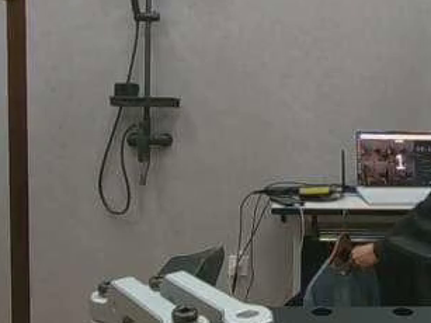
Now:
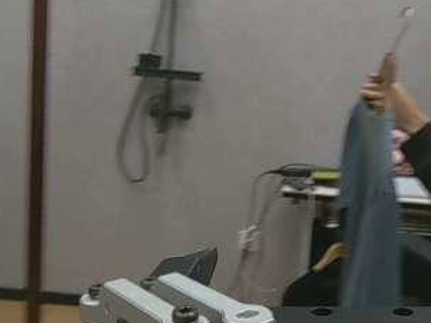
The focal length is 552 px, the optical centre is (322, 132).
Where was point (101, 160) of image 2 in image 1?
[81, 194]
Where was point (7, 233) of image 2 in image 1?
out of view
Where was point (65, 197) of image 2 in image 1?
[45, 235]
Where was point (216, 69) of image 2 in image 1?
[195, 94]
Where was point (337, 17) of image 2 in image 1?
[311, 35]
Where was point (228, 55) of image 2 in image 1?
[205, 79]
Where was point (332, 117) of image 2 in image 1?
[312, 133]
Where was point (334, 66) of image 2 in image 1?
[312, 83]
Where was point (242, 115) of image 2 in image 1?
[223, 138]
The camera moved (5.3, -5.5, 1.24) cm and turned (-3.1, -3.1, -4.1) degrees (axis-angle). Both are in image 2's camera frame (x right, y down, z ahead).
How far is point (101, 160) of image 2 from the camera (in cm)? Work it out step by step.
Same point in image 1: (81, 194)
Lens distortion: small
Corrected for the turn = (81, 194) rotated by (3.1, 3.1, 4.1) degrees = (114, 147)
Shift in x = 114 - 101 = 13 px
Pixels from centre = 114 - 322 = -208 px
Depth = (focal length * move right - pixels from centre * move ahead) / shift = (552 * 5.3 - (-208) * 1.24) / 13 = (2925.6 - (-257.92)) / 13 = 3183.52 / 13 = 244.9 cm
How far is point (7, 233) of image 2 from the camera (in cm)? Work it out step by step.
Same point in image 1: out of view, so can't triangulate
Depth by eye ~ 247.0 cm
